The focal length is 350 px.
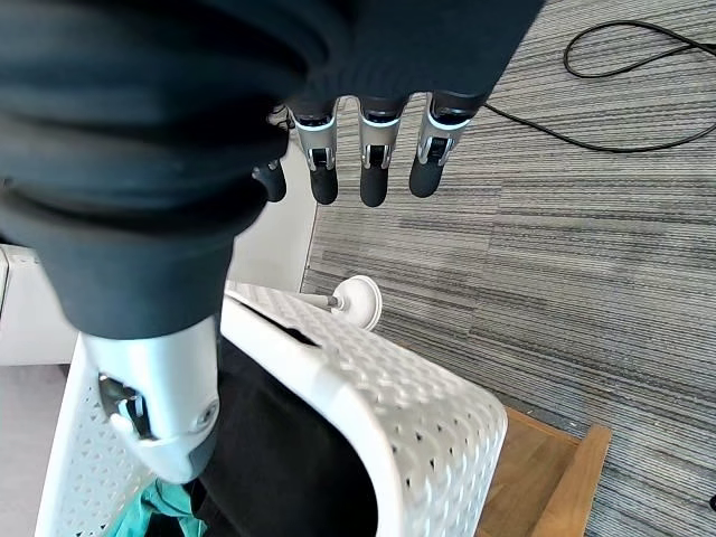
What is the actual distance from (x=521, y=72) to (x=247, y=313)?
71.2 cm

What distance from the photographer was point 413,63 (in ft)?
0.233

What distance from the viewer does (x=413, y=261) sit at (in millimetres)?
741

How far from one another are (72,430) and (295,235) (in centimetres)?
69.5

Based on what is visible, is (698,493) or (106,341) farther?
(698,493)

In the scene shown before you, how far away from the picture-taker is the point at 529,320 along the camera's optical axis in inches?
22.78

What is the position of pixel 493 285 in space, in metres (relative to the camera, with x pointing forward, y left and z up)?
(0.624, -0.269, -0.001)

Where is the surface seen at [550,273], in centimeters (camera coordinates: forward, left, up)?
(56.7, -33.5, 1.9)

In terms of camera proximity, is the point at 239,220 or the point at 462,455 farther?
the point at 462,455

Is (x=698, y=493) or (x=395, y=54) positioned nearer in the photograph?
(x=395, y=54)

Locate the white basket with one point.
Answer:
(425,425)

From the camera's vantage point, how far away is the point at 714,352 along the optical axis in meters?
0.433

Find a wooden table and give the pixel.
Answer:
[548, 482]

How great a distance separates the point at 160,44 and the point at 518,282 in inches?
25.32

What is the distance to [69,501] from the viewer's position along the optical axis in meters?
0.266

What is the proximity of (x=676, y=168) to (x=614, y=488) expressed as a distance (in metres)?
0.445

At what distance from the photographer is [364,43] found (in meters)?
0.063

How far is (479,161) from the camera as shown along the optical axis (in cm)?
67.2

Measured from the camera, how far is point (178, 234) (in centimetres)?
5.5
